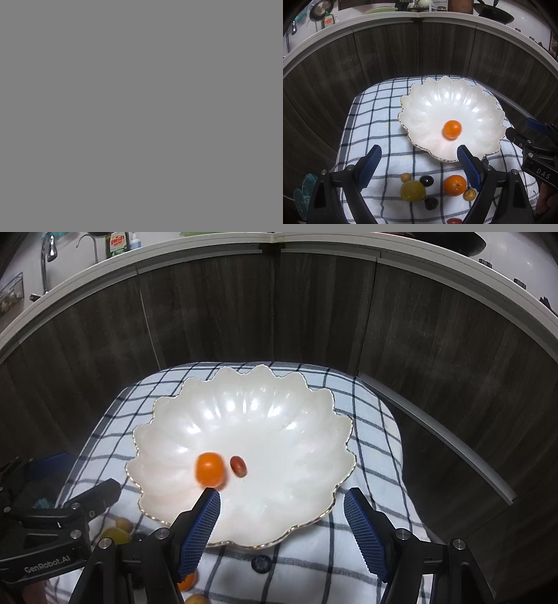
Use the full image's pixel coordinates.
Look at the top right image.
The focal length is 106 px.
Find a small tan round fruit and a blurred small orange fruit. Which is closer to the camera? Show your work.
Small tan round fruit: pixel (406, 177), depth ≈ 18.5 cm
Blurred small orange fruit: pixel (452, 129), depth ≈ 23.8 cm
Comparison: 18.5 < 23.8
Closer: small tan round fruit
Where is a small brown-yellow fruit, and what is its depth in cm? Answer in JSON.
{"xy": [469, 194], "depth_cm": 14.9}
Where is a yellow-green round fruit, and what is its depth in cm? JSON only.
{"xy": [413, 191], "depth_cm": 14.7}
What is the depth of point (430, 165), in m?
0.219
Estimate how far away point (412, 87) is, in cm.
29.3
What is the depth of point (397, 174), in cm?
20.3
